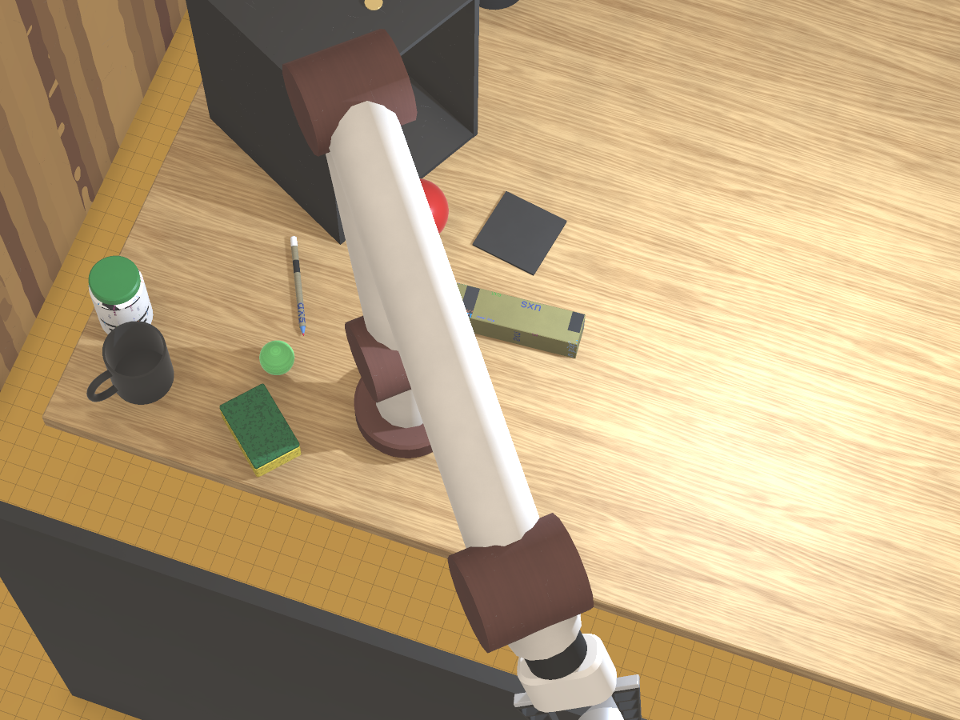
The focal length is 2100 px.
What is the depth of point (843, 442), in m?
2.573
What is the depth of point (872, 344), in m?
2.629
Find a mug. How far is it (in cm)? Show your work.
Location: (134, 365)
Opposite edges: (129, 402), (135, 320)
Size in pixels = √((135 − 129)² + (402 − 320)²) = 82 px
Actual size ≈ 10.0 cm
Depth = focal length × actual size / size in pixels = 2100 × 10.0 / 82 = 256.1 cm
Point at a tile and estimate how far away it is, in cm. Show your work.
Location: (519, 233)
Opposite edges: (489, 217), (550, 248)
Size in pixels = √((550 − 489)² + (248 − 217)²) = 68 px
Actual size ≈ 8.8 cm
Depth = focal length × actual size / size in pixels = 2100 × 8.8 / 68 = 271.8 cm
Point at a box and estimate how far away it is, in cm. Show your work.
Location: (522, 321)
Opposite edges: (511, 341), (521, 299)
Size in pixels = √((521 − 511)² + (341 − 299)²) = 43 px
Actual size ≈ 5.5 cm
Depth = focal length × actual size / size in pixels = 2100 × 5.5 / 43 = 268.6 cm
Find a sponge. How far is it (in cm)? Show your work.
Location: (260, 430)
Opposite edges: (240, 395), (280, 465)
Size in pixels = √((280 − 240)² + (465 − 395)²) = 81 px
Actual size ≈ 10.0 cm
Depth = focal length × actual size / size in pixels = 2100 × 10.0 / 81 = 259.3 cm
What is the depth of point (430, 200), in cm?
262.6
